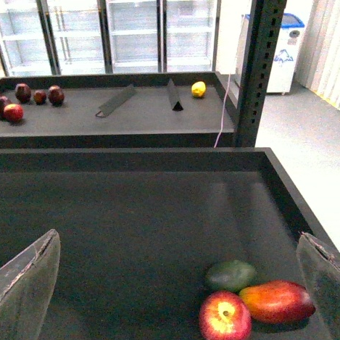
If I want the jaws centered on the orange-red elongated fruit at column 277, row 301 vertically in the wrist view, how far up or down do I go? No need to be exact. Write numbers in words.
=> Thirteen inches down
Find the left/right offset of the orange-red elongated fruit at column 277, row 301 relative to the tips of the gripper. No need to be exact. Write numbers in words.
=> Seven inches to the right
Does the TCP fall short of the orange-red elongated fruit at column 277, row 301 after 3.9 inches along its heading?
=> Yes
